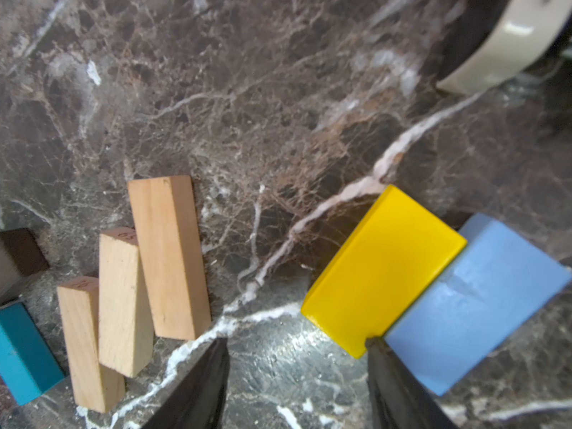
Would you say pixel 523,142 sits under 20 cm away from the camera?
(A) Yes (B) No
(A) Yes
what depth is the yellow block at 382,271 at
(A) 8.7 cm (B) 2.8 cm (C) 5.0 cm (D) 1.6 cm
(A) 8.7 cm
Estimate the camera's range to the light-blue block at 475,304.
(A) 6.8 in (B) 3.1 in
(B) 3.1 in
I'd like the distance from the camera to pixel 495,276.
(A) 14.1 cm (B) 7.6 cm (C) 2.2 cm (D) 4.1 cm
(B) 7.6 cm
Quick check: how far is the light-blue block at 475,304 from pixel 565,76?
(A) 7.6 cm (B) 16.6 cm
(A) 7.6 cm
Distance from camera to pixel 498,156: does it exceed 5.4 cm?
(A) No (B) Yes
(B) Yes
